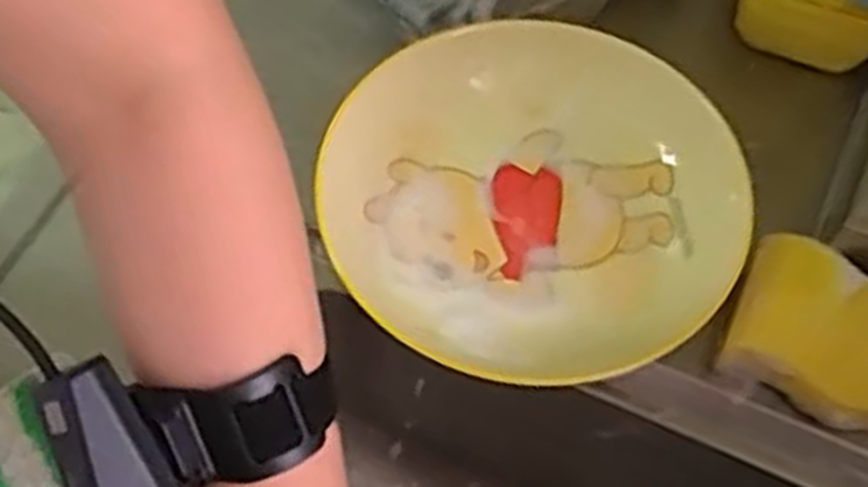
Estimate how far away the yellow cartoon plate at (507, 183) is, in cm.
51.3
